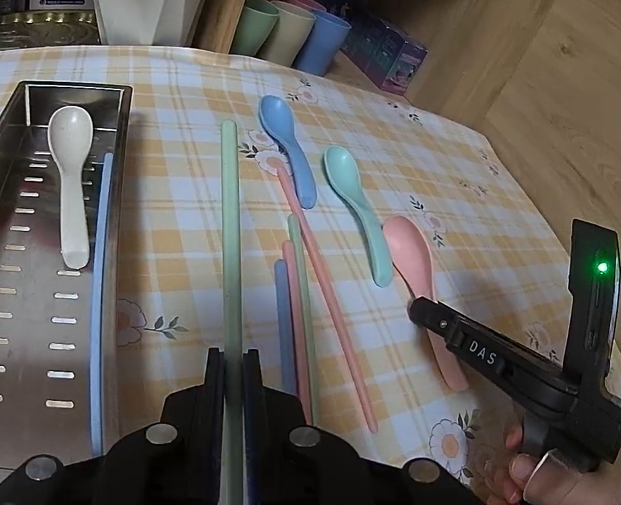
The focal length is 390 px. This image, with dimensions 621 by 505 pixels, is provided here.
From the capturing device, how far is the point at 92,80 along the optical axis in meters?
0.327

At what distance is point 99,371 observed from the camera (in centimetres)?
13.7

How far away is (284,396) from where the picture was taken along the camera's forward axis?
0.318 ft

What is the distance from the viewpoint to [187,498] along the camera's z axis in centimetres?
6.0

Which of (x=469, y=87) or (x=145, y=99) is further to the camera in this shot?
(x=469, y=87)

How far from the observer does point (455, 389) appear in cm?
26.8

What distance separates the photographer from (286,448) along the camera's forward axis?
0.076m

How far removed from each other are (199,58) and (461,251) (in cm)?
36.9

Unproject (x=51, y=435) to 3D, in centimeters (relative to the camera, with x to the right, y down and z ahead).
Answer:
(-11.7, 8.7, 13.8)

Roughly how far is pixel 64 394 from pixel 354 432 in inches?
6.33

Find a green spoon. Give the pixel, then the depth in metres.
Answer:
(357, 205), 0.327 metres

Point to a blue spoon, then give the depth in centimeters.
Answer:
(288, 148), 33.9 centimeters

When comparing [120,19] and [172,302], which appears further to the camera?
[120,19]

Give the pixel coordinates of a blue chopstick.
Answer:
(99,293)

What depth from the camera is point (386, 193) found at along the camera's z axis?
39.3 cm

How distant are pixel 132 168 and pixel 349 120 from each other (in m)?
0.300

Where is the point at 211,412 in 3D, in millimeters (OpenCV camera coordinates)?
(-22, 38, 86)

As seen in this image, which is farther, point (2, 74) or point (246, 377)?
point (2, 74)

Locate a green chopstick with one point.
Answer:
(230, 230)

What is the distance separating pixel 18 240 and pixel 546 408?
31.0cm

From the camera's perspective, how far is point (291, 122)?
38.1cm

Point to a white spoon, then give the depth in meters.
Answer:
(68, 180), 0.213 meters
